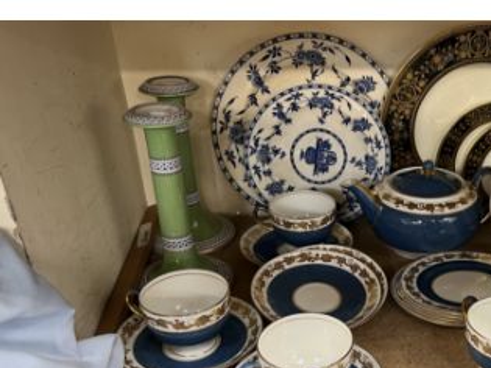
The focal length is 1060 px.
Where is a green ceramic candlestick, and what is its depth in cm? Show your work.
Location: (197, 209)
Edge pixels: (166, 75), (214, 250)
Size in pixels = √((214 - 166)² + (250 - 75)²) = 181 px
Actual size ≈ 22.2 cm
Depth = focal length × actual size / size in pixels = 1060 × 22.2 / 181 = 130.0 cm
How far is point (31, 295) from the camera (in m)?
0.970
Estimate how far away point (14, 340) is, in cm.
96.1
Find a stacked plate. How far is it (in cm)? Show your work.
Location: (301, 119)
Edge pixels: (214, 145), (385, 91)
Size in pixels = √((385 - 214)² + (145 - 91)²) = 179 px
Actual size ≈ 21.5 cm
Depth = focal length × actual size / size in pixels = 1060 × 21.5 / 179 = 127.3 cm
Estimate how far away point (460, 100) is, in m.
1.273
